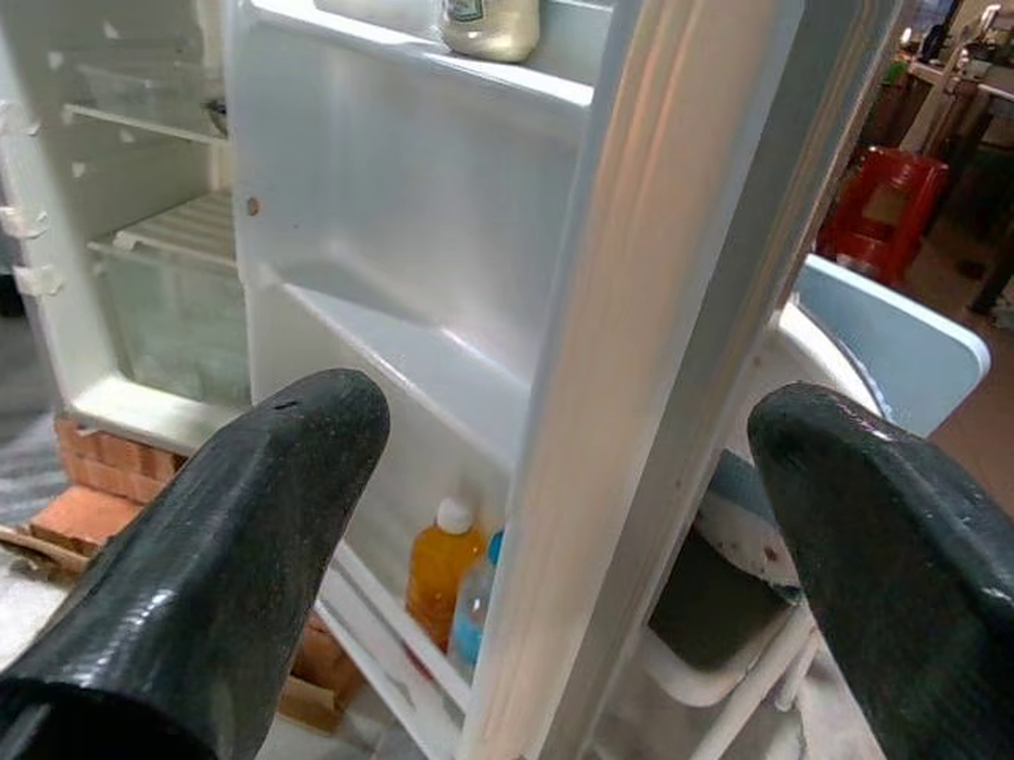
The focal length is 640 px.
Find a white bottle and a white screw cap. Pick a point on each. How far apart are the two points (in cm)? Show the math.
White bottle: at (495, 30), depth ≈ 30.5 cm
White screw cap: at (452, 513), depth ≈ 50.7 cm
Difference in the image plane ≈ 27.7 cm
Depth difference = 50.7 - 30.5 = 20.2 cm
Distance = √(difference in the image plane² + depth difference²) = √(27.7² + 20.2²) = 34.3 cm
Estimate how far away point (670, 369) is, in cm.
30.2
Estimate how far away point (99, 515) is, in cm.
97.3
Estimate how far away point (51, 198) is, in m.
0.782
